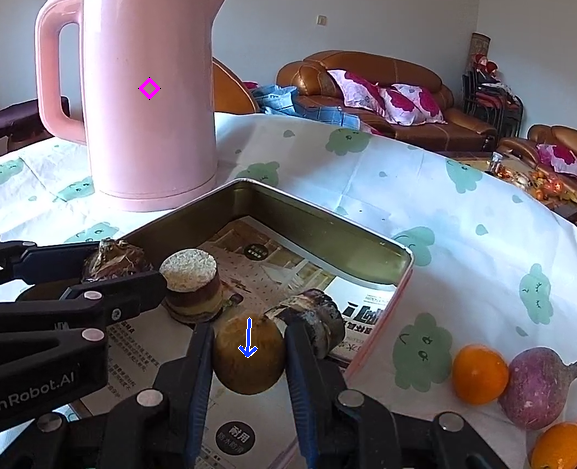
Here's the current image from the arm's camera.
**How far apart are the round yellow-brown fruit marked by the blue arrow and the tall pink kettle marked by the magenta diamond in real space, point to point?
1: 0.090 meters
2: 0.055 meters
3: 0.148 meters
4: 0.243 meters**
4

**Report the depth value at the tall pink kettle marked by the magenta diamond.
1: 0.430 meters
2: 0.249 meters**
2

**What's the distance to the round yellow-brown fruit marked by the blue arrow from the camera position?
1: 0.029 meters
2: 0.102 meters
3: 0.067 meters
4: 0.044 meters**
2

